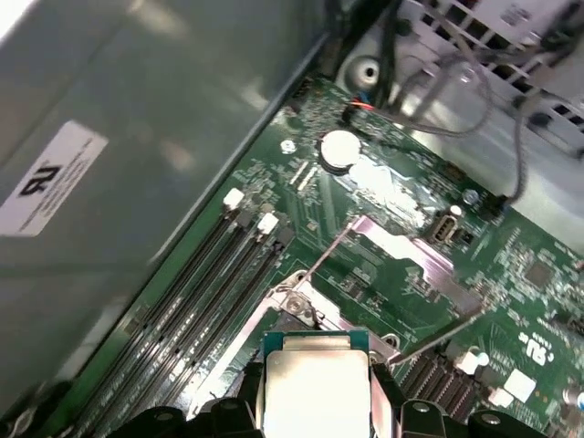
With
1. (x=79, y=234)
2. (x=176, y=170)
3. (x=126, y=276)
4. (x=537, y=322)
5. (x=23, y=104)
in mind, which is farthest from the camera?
(x=537, y=322)

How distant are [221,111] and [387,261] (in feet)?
0.363

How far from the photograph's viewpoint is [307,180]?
0.629 feet

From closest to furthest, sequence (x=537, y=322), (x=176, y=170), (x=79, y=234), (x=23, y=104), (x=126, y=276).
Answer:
(x=23, y=104) < (x=79, y=234) < (x=176, y=170) < (x=126, y=276) < (x=537, y=322)

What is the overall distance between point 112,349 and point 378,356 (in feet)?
0.437

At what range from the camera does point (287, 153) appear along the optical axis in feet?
0.633

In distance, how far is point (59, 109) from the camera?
71 mm

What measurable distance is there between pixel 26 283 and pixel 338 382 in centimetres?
11.2

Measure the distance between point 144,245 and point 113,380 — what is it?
0.253 feet

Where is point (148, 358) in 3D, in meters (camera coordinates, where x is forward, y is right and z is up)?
(0.180, -0.073, -0.068)

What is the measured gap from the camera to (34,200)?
0.081 metres

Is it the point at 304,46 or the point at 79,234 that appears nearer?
the point at 79,234

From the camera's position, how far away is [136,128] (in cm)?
9.8

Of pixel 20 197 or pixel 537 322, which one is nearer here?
pixel 20 197

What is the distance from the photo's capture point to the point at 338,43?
0.572 feet

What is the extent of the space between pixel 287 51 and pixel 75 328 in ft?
0.499

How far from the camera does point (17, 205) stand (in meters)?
0.078

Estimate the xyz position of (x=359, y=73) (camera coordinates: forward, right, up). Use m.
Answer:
(0.214, 0.040, 0.089)

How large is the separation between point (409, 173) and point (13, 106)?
17.2 centimetres

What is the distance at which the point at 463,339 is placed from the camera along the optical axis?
0.606 feet

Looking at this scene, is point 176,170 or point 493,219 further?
point 493,219

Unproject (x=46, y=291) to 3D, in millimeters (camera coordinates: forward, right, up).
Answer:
(111, -77, -21)

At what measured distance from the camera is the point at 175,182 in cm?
14.5
